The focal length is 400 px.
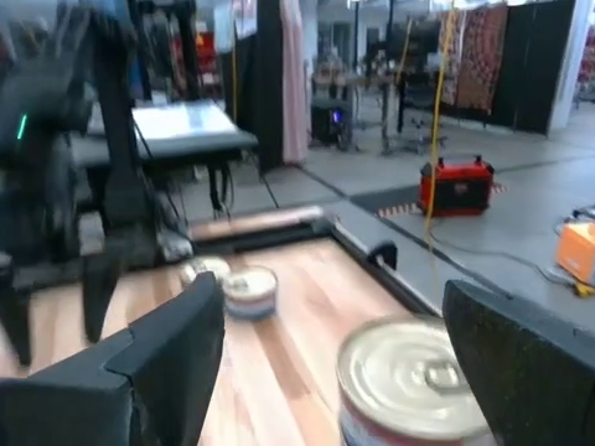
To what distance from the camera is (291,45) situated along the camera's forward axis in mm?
3538

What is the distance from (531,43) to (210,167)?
5.37 metres

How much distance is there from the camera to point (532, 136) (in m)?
5.30

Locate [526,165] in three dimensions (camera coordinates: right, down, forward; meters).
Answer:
(2.437, -0.614, 4.227)

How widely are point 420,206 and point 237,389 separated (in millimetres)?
2906

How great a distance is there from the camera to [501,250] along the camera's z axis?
2.53 m

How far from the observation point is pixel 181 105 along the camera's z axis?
1.41 meters

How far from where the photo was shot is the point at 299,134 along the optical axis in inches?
153.57

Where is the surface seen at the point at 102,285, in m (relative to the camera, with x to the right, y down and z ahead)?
(-0.173, 0.055, 0.353)

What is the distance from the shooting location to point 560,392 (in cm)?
6.5

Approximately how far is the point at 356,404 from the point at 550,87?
5.94 m

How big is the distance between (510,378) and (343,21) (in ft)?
18.95

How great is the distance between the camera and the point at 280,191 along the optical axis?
11.920 feet

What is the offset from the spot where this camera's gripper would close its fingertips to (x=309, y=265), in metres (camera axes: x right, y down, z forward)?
(0.010, 0.058, 0.617)

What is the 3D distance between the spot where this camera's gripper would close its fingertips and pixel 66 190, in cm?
34.1

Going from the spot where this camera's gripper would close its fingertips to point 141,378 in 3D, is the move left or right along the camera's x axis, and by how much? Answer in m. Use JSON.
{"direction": "left", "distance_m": 0.035}

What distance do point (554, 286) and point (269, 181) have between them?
253.0 cm

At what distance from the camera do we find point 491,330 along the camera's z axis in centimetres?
8.3

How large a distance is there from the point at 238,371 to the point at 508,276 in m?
2.18

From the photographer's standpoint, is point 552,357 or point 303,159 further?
point 303,159

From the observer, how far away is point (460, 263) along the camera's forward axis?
2.41 metres

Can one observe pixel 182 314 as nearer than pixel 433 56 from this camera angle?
Yes

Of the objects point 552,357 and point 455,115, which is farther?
point 455,115

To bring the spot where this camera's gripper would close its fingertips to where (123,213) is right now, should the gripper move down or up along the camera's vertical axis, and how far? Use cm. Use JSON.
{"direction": "up", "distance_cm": 3.4}

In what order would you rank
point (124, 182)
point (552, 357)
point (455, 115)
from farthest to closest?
point (455, 115) → point (124, 182) → point (552, 357)

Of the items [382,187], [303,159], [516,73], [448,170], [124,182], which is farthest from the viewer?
[516,73]

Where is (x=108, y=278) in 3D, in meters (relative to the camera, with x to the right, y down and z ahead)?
(-0.171, 0.050, 0.361)
